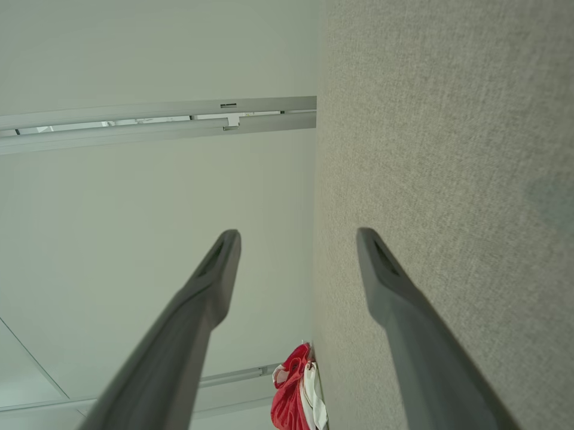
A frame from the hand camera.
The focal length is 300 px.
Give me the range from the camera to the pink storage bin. Not found
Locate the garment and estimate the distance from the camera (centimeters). (299, 396), 58.6 centimeters
